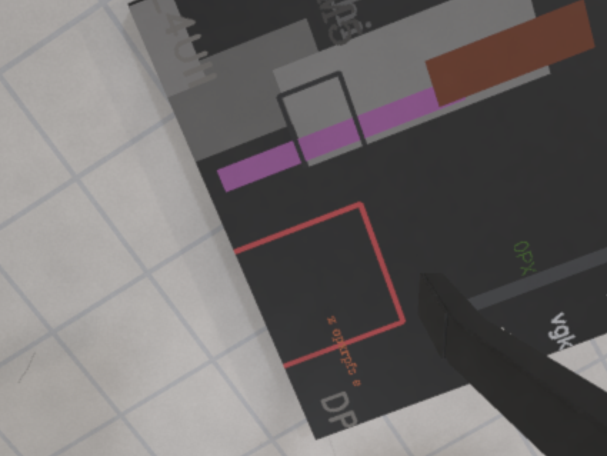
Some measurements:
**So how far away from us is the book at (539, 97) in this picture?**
0.175 metres

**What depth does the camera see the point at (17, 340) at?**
0.196 metres

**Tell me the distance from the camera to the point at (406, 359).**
0.198 metres

